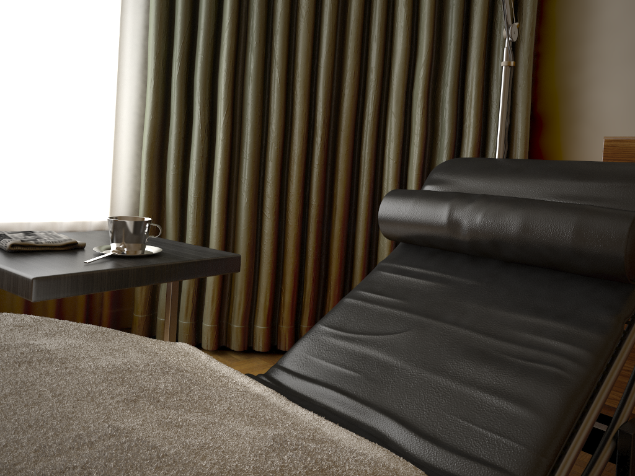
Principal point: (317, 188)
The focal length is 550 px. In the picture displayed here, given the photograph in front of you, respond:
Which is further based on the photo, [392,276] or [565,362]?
[392,276]

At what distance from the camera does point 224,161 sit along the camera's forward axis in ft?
6.88

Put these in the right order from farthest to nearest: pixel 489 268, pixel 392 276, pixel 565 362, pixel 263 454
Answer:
pixel 392 276 → pixel 489 268 → pixel 565 362 → pixel 263 454

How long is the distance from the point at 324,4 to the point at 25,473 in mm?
1981

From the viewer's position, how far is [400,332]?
109cm

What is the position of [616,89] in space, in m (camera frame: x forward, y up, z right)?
(2.07, 0.37, 1.13)

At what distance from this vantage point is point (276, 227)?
83.8 inches

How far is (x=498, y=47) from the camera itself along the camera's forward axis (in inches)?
82.4

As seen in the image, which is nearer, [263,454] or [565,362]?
[263,454]

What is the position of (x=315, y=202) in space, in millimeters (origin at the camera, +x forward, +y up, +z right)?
(2151, -54, -9)

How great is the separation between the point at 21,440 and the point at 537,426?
27.1 inches

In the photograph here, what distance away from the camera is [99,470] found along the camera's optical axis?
391 mm

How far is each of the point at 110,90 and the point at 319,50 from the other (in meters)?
0.83

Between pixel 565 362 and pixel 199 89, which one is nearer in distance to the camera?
pixel 565 362

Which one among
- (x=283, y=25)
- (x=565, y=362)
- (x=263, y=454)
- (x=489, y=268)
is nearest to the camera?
(x=263, y=454)

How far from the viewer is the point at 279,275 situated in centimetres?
221

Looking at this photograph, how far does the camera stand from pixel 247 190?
210cm

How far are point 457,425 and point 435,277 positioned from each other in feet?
1.31

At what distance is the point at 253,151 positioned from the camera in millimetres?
2104

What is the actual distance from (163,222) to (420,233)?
1.31 meters

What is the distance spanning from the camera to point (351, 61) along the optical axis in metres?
2.14

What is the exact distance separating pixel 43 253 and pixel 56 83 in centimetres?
104

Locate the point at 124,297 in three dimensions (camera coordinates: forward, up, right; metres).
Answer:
(2.24, -0.44, -0.79)
